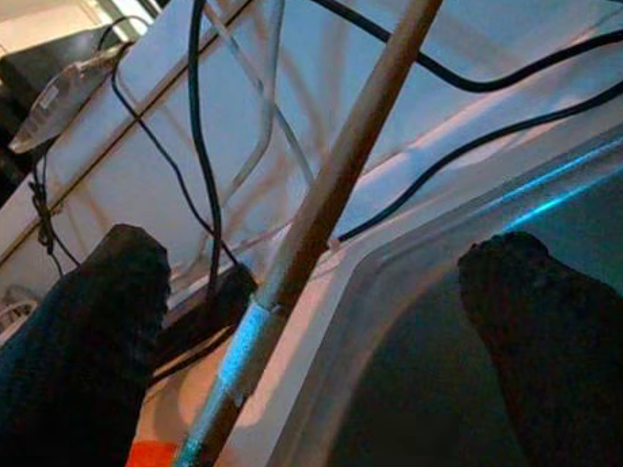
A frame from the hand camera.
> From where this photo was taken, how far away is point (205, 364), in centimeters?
The depth is 45.5 cm.
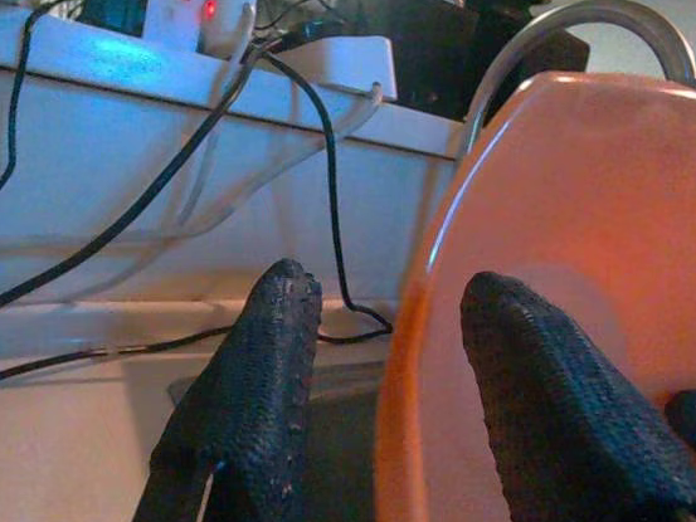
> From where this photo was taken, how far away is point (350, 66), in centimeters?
The depth is 40.4 cm.
